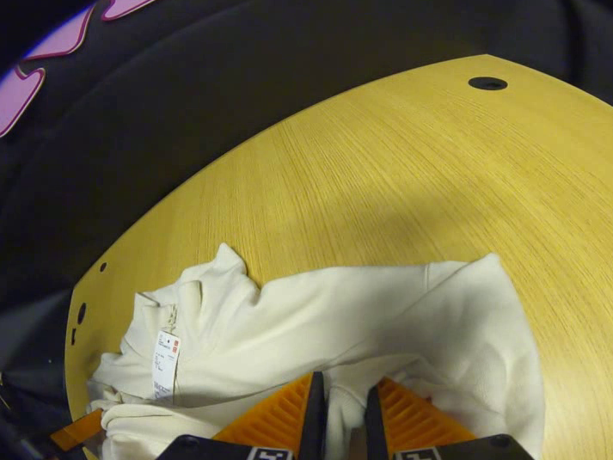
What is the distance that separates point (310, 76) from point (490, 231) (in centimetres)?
34.3

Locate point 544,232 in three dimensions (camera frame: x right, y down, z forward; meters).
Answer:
(0.163, -0.004, 0.138)

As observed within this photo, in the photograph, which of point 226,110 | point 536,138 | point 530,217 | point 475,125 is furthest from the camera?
point 226,110

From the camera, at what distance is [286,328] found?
18.2 centimetres

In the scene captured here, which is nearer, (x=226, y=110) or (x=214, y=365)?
(x=214, y=365)

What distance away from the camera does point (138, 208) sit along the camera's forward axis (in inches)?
17.22

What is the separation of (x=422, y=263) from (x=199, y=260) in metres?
0.236

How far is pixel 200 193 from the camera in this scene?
39.4 cm

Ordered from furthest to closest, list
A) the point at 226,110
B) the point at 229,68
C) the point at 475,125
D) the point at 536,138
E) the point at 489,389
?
the point at 226,110
the point at 229,68
the point at 475,125
the point at 536,138
the point at 489,389

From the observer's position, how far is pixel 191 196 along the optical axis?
40.6 centimetres

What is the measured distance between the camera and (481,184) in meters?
0.187

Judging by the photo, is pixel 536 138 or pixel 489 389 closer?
pixel 489 389

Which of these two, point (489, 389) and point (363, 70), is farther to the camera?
point (363, 70)

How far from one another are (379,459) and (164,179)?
478 millimetres

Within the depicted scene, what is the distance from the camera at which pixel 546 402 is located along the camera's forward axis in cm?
7.5

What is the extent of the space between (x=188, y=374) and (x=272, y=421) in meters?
0.160

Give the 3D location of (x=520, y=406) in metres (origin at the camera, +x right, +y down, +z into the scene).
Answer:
(0.107, 0.099, 0.079)

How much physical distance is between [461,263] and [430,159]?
128 mm

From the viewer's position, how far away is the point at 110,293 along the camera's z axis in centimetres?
38.5

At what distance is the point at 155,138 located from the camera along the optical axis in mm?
340

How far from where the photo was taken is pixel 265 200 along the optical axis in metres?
0.301

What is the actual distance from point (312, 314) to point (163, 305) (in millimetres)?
190

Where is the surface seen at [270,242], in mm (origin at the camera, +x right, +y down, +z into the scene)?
(-34, 12, 256)
